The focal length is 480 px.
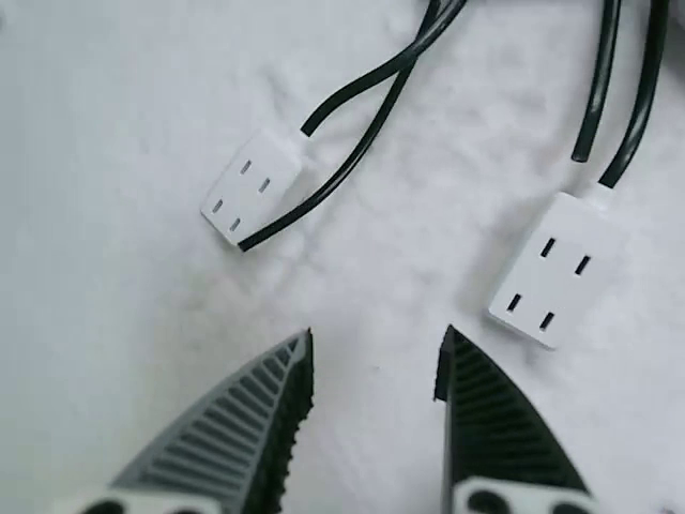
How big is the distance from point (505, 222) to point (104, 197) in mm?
195

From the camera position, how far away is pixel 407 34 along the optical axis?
0.617 ft

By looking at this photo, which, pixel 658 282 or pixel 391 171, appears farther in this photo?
pixel 391 171

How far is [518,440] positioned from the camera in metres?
0.089

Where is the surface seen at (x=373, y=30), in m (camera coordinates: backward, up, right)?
(-0.192, 0.090, 0.012)

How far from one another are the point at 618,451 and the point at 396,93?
0.154 m

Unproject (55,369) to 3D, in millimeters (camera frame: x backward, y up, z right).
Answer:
(-268, -62, -159)

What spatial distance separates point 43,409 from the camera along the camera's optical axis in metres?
0.273

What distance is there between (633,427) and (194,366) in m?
0.186

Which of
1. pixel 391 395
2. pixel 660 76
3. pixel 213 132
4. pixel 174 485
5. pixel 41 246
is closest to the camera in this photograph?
pixel 174 485

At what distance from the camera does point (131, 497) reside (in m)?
0.075

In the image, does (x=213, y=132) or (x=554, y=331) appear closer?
(x=554, y=331)

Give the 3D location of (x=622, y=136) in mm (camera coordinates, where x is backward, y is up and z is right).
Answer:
(-165, 41, 95)

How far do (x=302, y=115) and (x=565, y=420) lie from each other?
158 millimetres

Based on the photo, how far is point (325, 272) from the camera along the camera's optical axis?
207mm

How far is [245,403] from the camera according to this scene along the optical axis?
0.099m

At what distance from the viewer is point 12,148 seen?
26.9cm

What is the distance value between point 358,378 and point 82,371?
15.6 centimetres

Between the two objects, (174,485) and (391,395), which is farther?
(391,395)

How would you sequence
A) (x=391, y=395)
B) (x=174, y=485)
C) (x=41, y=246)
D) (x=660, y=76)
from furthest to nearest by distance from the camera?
(x=41, y=246)
(x=391, y=395)
(x=660, y=76)
(x=174, y=485)

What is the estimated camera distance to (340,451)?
21.0cm

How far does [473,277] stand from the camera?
0.186 metres

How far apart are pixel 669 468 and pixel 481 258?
0.096 m
